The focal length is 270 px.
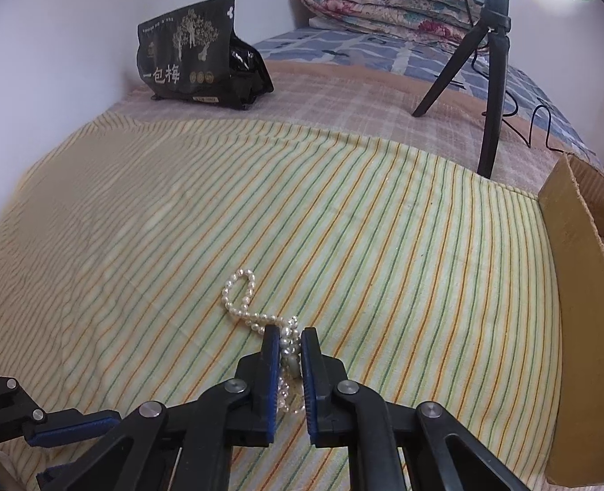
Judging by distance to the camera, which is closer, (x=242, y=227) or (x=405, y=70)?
(x=242, y=227)

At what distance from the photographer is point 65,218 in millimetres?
200

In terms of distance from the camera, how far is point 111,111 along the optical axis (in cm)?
35.7

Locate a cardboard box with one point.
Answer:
(581, 308)

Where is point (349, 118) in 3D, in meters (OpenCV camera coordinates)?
(0.052, -0.138, 0.271)

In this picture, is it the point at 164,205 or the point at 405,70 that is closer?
the point at 164,205

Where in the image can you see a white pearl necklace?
(237, 303)

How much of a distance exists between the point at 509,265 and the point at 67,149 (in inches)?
21.76

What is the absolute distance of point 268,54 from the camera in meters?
0.538

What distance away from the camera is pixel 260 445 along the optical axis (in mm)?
61

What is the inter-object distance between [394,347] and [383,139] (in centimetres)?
18.4

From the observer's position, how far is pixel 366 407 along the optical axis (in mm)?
68

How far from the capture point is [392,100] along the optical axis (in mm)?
309

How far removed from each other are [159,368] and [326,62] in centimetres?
55.3

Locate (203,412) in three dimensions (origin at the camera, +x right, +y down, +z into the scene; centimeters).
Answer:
(-2.6, 4.5, 6.0)

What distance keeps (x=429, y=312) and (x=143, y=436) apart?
0.144 meters

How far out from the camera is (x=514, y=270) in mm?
151

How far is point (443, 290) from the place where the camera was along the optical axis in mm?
146

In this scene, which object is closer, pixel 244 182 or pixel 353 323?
pixel 353 323
